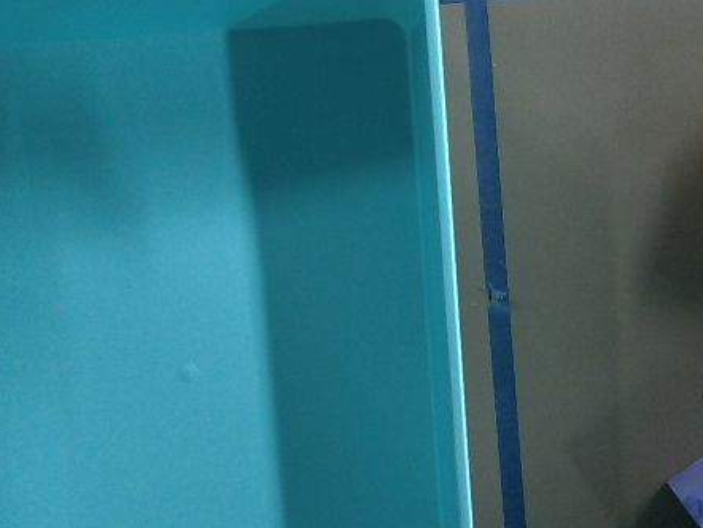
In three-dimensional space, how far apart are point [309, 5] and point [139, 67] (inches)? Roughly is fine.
about 3 inches

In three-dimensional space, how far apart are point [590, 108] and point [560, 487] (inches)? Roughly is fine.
about 7 inches

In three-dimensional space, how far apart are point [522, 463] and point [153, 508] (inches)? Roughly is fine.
about 7 inches

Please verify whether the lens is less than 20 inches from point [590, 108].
yes

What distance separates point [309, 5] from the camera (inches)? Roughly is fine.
about 12 inches

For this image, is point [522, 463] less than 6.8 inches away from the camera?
no

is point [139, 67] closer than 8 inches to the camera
no

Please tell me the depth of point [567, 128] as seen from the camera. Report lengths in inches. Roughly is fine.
about 12 inches

